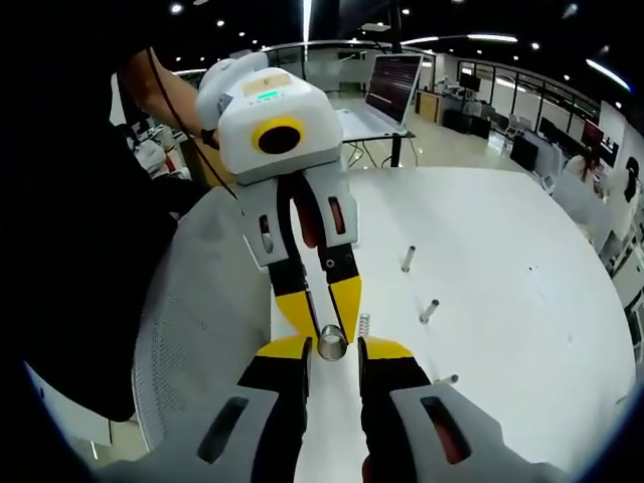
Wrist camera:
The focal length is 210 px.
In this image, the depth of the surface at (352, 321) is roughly one hundred thirty-four millimetres.
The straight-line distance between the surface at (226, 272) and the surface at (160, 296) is one hundred forty-one millimetres.
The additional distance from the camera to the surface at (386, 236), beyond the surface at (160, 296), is two hundred thirty-five millimetres.
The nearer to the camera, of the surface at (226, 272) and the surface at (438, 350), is the surface at (438, 350).
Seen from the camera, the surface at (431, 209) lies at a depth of four hundred ninety-six millimetres.
